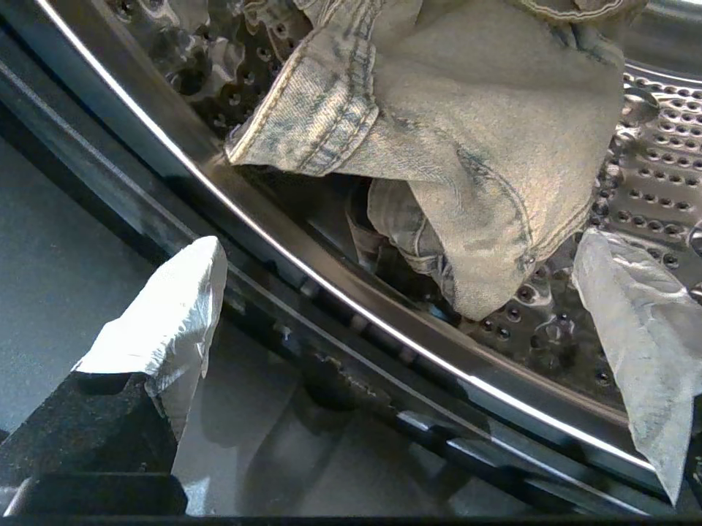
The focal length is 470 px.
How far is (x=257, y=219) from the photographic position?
0.522ft

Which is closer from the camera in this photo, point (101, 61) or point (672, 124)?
point (101, 61)

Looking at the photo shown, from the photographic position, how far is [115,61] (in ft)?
0.44

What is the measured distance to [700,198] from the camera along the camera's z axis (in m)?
0.33

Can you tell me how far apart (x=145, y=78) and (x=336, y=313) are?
0.317 ft

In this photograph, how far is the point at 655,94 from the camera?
0.38m

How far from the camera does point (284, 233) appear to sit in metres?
0.16

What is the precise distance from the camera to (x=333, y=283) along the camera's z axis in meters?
0.17

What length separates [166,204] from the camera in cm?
15.3

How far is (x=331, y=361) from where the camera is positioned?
17.1 centimetres

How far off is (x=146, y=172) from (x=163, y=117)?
0.062 ft

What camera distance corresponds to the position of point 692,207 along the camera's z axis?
0.32m

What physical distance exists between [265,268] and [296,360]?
0.116ft

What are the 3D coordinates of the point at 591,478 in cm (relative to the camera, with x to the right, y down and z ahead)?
(8.7, 7.8, 16.6)

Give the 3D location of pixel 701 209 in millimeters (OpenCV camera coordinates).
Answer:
(243, -37, 318)

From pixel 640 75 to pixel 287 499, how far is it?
0.43m

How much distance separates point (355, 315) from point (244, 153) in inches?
2.66

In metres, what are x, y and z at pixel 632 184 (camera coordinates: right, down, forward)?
(0.204, -0.057, 0.335)

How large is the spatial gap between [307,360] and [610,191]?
27.2 centimetres
